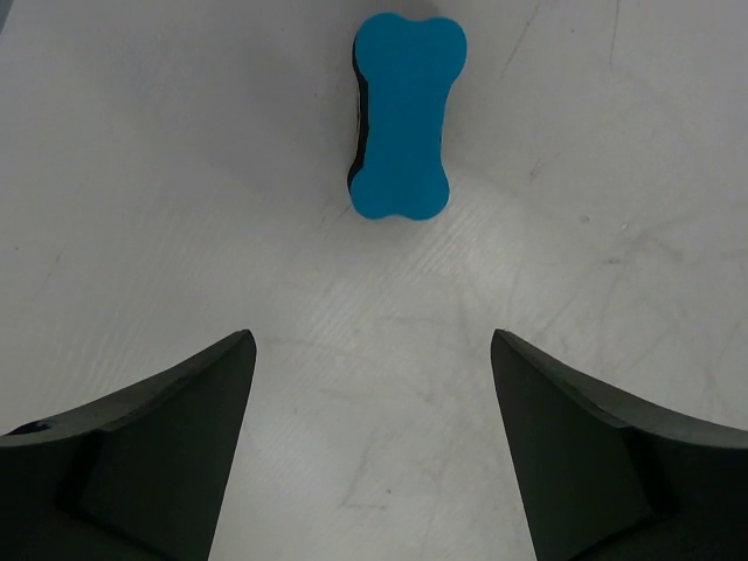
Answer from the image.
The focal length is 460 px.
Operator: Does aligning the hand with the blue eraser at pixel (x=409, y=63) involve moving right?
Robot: Yes.
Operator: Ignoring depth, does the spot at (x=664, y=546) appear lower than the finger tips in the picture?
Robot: Yes.
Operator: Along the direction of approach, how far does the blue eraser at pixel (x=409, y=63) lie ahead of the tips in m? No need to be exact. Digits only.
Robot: 0.08
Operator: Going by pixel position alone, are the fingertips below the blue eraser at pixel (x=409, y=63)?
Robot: Yes.
